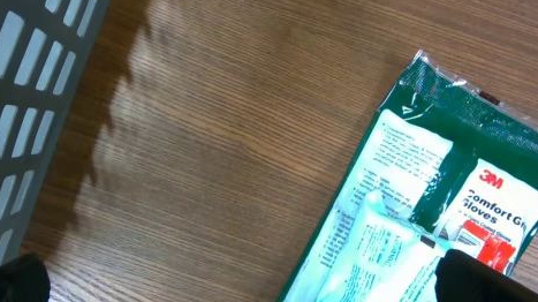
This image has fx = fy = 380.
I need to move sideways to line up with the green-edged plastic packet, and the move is 149 mm to the right.
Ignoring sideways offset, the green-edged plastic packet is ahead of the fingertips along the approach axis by 149 mm.
